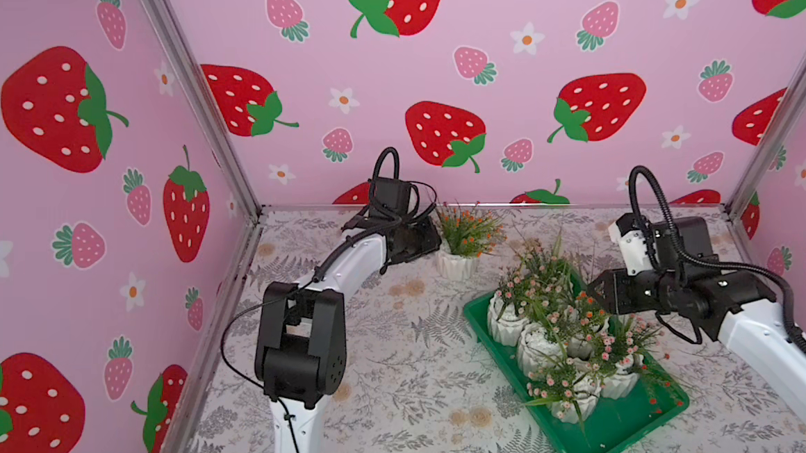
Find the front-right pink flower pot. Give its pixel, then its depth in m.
(621, 383), 0.881 m
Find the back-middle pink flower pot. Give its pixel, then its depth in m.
(541, 278), 0.929 m
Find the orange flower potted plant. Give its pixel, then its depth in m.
(593, 315), 0.864 m
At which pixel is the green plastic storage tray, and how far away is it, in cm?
(618, 425), 89.4 cm
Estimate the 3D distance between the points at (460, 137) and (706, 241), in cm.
62.7
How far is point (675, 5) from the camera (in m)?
0.906
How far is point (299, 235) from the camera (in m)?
1.186
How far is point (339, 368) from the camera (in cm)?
62.2
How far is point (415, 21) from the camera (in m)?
0.929
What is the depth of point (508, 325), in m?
0.942
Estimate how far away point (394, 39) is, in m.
0.947
